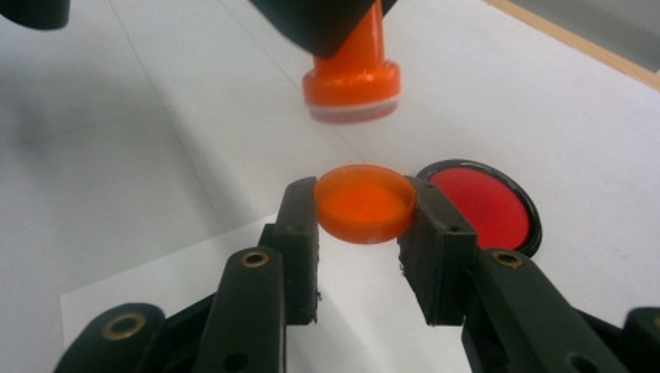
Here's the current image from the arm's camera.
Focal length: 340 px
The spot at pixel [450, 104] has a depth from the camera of 10in.
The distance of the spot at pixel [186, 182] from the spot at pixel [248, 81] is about 4in.
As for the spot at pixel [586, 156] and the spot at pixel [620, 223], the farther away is the spot at pixel [586, 156].
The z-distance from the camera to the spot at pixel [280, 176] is 8in.
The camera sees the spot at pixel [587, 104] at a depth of 11in.
